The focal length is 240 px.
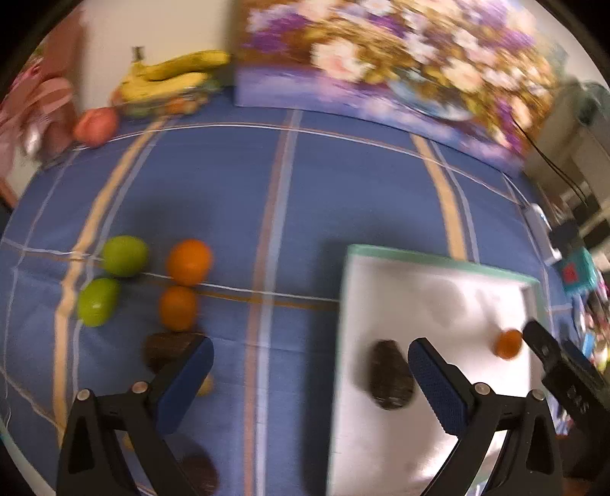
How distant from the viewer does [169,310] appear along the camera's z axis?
0.463 ft

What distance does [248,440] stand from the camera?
0.445ft

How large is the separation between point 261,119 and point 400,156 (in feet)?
0.657

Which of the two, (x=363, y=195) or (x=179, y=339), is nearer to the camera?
(x=179, y=339)

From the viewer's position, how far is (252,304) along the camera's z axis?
0.591 ft

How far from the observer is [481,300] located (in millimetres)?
207

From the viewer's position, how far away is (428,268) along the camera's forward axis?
0.652 ft

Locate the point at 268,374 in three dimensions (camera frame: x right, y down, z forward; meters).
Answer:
(-0.030, 0.079, 0.160)

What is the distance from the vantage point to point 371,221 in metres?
0.225

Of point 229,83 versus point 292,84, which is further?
point 229,83

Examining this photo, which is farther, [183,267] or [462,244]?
[462,244]

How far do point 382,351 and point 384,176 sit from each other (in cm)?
20.0

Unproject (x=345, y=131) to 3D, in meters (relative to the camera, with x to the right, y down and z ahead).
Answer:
(0.053, -0.194, 0.287)

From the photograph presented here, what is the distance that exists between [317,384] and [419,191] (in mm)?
240

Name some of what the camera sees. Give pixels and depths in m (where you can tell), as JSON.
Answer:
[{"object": "dark brown fruit", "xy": [167, 347], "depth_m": 0.135}, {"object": "dark wrinkled fruit", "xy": [391, 376], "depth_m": 0.140}, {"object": "red fruit", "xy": [95, 124]}]

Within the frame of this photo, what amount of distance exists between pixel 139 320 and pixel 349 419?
0.622 feet

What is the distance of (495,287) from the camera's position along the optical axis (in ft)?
0.709

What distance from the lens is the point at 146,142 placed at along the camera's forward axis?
242mm
